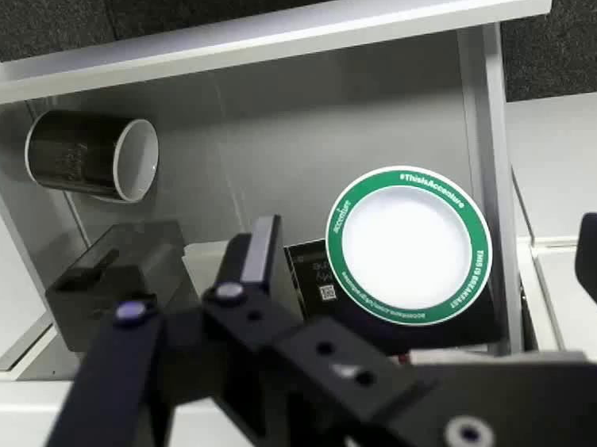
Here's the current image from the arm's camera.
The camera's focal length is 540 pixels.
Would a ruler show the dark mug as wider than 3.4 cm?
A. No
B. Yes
B
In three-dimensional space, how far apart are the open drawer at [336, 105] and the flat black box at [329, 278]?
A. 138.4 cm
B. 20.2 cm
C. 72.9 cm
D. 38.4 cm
B
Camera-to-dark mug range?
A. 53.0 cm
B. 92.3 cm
A
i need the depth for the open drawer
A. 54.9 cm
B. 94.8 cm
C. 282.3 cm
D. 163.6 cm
A
